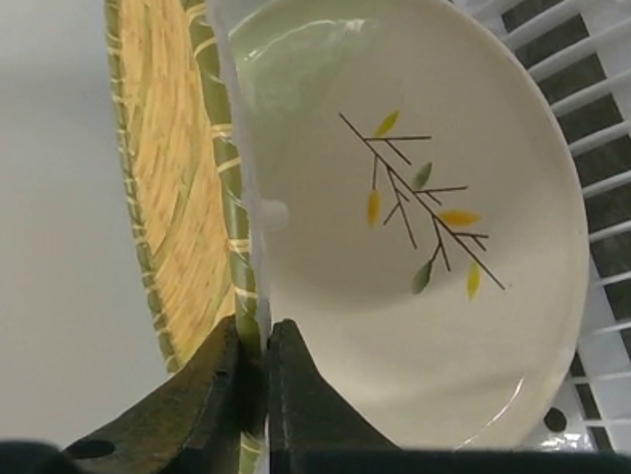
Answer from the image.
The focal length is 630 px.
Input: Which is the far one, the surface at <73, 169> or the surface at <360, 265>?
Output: surface at <73, 169>
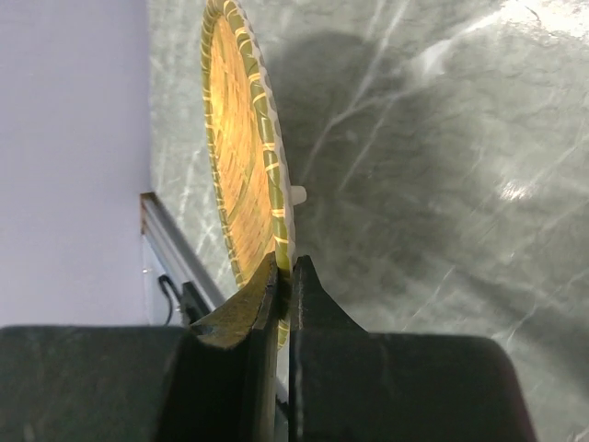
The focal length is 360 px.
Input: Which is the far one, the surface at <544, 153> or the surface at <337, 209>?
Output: surface at <337, 209>
